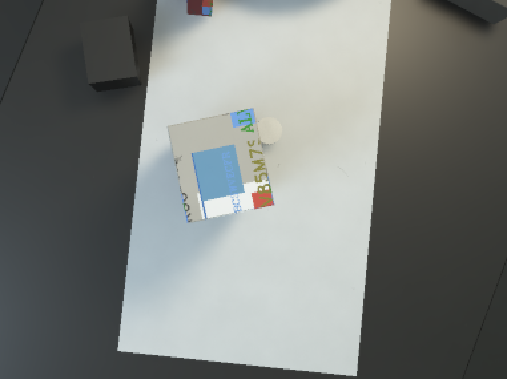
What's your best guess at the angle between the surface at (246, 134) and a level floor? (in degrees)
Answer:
0
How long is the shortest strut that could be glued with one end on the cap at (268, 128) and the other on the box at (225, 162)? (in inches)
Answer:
0.6
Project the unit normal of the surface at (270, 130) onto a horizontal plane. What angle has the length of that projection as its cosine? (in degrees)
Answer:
90
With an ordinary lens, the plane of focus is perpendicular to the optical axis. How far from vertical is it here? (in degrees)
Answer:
85
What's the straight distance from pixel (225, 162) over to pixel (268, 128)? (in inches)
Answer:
6.9
